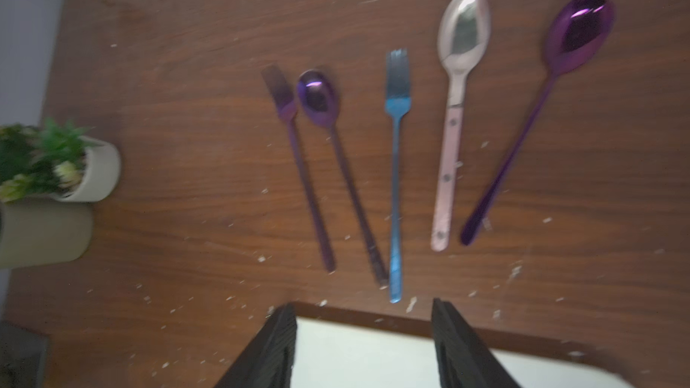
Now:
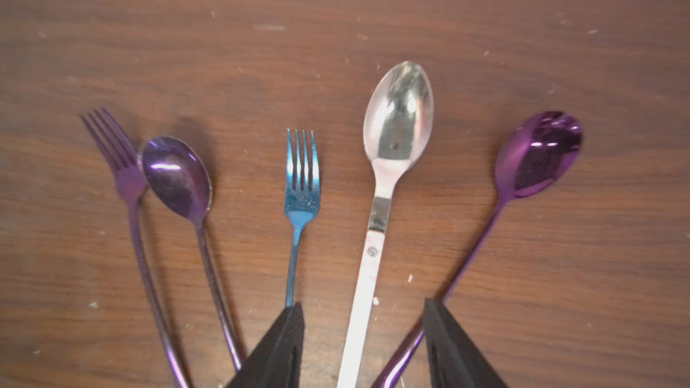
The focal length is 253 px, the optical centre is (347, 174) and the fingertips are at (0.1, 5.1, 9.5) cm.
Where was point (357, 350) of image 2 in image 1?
[448, 197]
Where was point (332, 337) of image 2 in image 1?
[427, 195]
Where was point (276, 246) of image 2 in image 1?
[381, 136]
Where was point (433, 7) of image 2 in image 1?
out of view
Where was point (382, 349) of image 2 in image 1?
[468, 199]
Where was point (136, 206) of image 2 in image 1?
[290, 125]
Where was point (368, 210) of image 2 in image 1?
[446, 100]
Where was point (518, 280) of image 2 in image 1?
[578, 134]
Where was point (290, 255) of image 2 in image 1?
[391, 139]
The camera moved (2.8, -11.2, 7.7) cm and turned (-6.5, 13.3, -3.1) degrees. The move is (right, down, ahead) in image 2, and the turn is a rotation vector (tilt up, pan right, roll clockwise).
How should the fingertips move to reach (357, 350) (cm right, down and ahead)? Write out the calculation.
Match in image 1: (448, 197)
Lens distortion: small
Corrected for the turn = (448, 197) rotated by (6.5, -13.3, 3.1) degrees = (384, 171)
Parallax in y = 171 - 350 = -179 px
Pixels from centre = 171 - 174 = -3 px
Depth = (focal length · move down - pixels from centre · move ahead) / parallax = (253 · (-11.2) - (-3) · 7.7) / (-179) = (-2833.6 - (-23.1)) / (-179) = -2810.5 / (-179) = 15.7 cm
Right of the camera ≈ 0.6 cm
Down from the camera ≈ 10.2 cm
Offset = (right, down, depth) - fingertips = (0.6, 10.2, 15.7) - (0.1, 5.1, 9.5) = (0.5, 5.1, 6.2) cm
Between the fingers? no
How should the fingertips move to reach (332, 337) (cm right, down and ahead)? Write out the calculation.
Match in image 1: (427, 195)
Lens distortion: small
Corrected for the turn = (427, 195) rotated by (6.5, -13.3, 3.1) degrees = (365, 168)
Parallax in y = 168 - 337 = -169 px
Pixels from centre = 168 - 174 = -6 px
Depth = (focal length · move down - pixels from centre · move ahead) / parallax = (253 · (-11.2) - (-6) · 7.7) / (-169) = (-2833.6 - (-46.2)) / (-169) = -2787.4 / (-169) = 16.5 cm
Right of the camera ≈ -1.0 cm
Down from the camera ≈ 10.0 cm
Offset = (right, down, depth) - fingertips = (-1.0, 10.0, 16.5) - (0.1, 5.1, 9.5) = (-1.1, 4.9, 7.0) cm
Between the fingers? no
